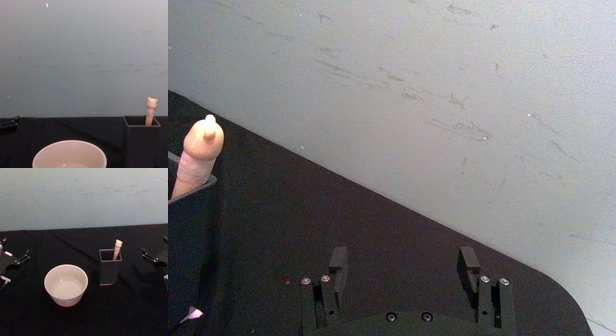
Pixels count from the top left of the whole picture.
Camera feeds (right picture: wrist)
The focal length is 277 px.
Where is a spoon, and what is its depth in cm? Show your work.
Location: (200, 158)
Edges: (191, 191), (210, 114)
Span in the image = sqrt((210 - 191)^2 + (191 - 114)^2) = 79 px
Actual span: about 4.4 cm
Depth = focal length * actual span / span in the image = 277 * 4.4 / 79 = 15.4 cm
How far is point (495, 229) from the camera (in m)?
0.428
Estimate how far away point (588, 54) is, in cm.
31.8
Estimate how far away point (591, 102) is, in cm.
33.4
